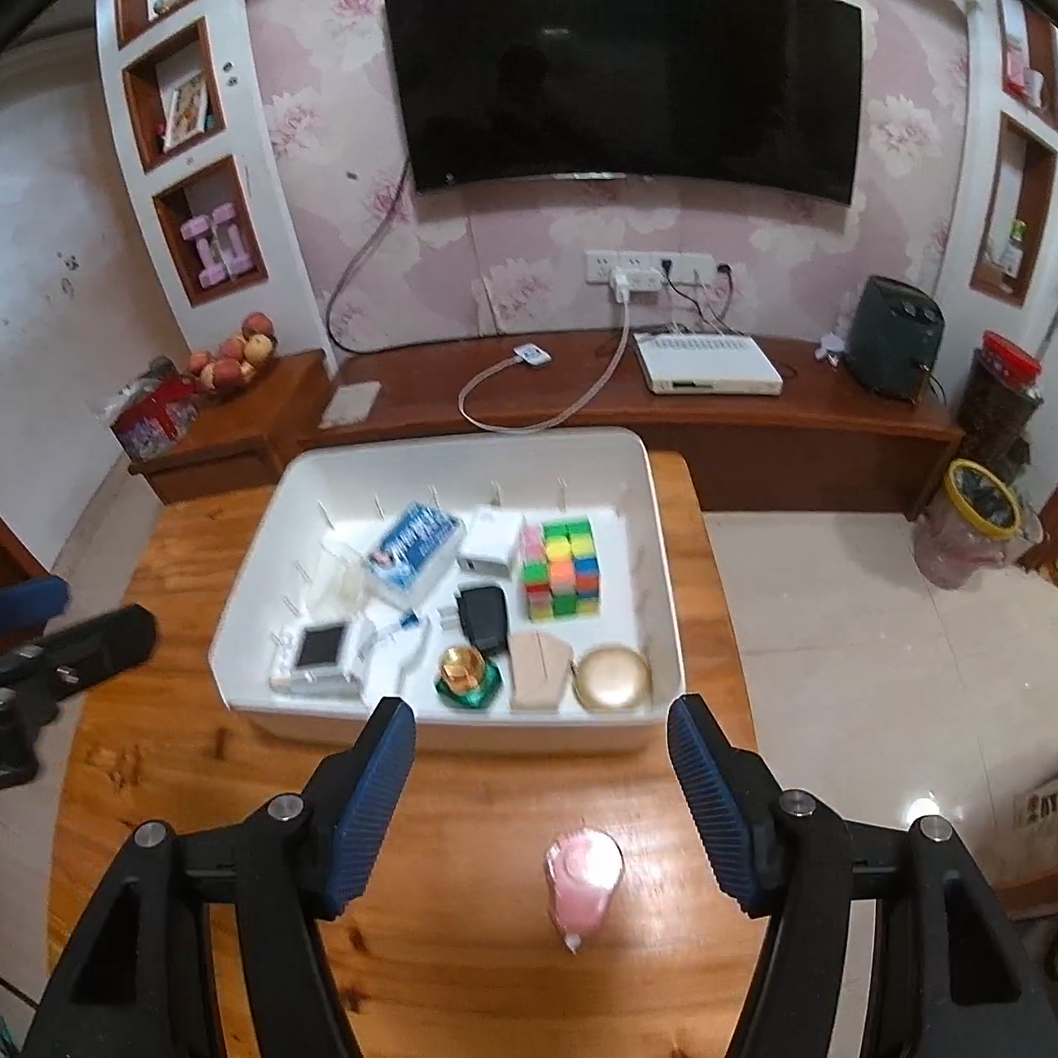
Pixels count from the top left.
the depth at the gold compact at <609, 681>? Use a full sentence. The distance from the camera to the gold compact at <609, 681> is 13.1 inches.
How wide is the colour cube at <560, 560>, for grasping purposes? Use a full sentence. To fit around the colour cube at <560, 560>, the fingers should spread 2.1 inches.
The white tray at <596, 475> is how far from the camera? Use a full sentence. The white tray at <596, 475> has a depth from the camera of 16.5 inches.
